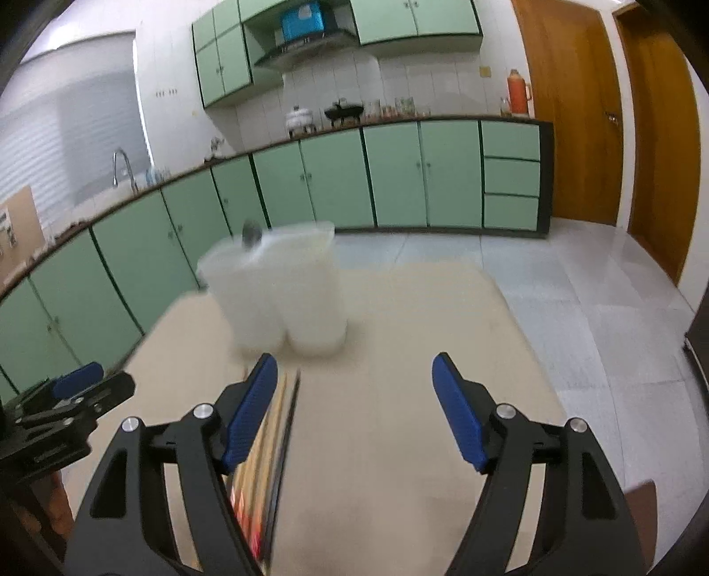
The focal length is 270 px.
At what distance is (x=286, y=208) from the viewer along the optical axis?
80.63 inches

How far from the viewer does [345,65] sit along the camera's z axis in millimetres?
1669

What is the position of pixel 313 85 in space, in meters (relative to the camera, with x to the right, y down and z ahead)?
(-0.365, -1.776, 1.849)

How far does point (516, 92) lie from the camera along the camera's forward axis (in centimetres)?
113.8

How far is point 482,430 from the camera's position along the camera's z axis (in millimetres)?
68

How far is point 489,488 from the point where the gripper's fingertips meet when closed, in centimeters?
8.9

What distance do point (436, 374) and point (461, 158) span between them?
1.64 meters

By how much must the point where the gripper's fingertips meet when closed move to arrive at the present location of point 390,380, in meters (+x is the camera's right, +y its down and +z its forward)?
(0.032, 0.052, 0.126)

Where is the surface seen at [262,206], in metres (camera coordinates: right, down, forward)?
(-0.773, -0.697, 2.096)

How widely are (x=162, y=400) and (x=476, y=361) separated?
0.38 metres

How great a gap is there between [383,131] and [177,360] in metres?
1.63

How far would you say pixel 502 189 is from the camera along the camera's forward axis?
4.614ft

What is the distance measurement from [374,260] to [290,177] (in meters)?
0.95

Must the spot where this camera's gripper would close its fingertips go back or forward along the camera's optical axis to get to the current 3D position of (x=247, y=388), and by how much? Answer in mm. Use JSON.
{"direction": "back", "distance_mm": 44}

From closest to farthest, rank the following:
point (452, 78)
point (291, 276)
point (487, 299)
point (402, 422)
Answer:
point (402, 422) → point (291, 276) → point (487, 299) → point (452, 78)

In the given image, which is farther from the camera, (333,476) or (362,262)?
(362,262)

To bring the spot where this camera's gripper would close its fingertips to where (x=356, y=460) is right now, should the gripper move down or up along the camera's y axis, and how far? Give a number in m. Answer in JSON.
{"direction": "down", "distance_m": 0.101}

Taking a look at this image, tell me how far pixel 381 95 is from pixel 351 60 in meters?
0.42

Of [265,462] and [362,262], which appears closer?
[265,462]

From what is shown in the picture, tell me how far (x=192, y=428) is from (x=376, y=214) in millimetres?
1862

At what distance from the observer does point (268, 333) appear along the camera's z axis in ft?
1.01

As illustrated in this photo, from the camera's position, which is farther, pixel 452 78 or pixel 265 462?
pixel 452 78

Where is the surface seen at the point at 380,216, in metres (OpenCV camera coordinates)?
(0.168, -0.511, 1.827)

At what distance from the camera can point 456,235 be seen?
168.7 cm

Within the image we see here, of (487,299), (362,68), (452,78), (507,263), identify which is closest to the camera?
(487,299)

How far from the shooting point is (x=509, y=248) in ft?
4.74

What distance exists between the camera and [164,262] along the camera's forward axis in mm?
1280
